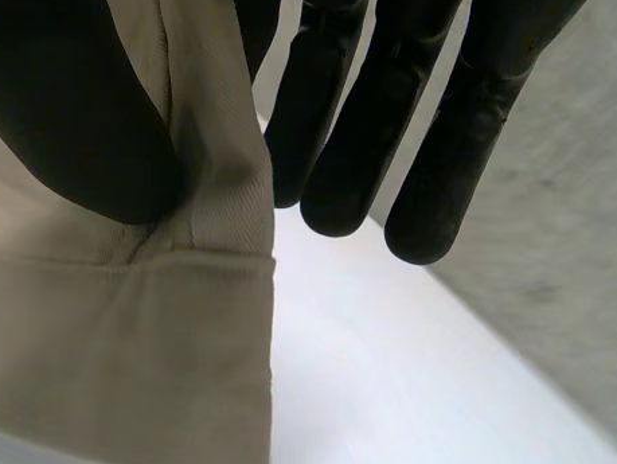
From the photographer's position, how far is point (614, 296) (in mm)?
589

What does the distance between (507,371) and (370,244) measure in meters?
0.203

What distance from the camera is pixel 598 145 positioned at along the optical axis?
0.587m

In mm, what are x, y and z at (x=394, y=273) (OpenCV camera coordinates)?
(97, 48, 614)

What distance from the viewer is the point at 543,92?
0.609m

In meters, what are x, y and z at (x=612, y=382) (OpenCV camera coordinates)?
(0.326, 0.163, 0.597)

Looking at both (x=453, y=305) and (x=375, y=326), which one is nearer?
(x=375, y=326)

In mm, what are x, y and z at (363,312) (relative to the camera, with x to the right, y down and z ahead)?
(50, 75, 496)

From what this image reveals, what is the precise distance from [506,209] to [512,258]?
0.058 meters

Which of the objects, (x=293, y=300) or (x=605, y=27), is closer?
(x=293, y=300)

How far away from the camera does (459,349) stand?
1.836 feet

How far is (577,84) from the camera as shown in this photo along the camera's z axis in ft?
1.946

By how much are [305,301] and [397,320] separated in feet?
0.394

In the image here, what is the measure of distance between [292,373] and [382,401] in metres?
0.082

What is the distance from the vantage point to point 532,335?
24.94 inches

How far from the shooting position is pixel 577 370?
0.613 meters

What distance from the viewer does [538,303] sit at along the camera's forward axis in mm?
628

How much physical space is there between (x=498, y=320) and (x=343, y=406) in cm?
35.0

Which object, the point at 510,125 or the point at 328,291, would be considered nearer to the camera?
the point at 328,291

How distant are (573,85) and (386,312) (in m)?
0.319

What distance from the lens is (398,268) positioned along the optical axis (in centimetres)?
63.1
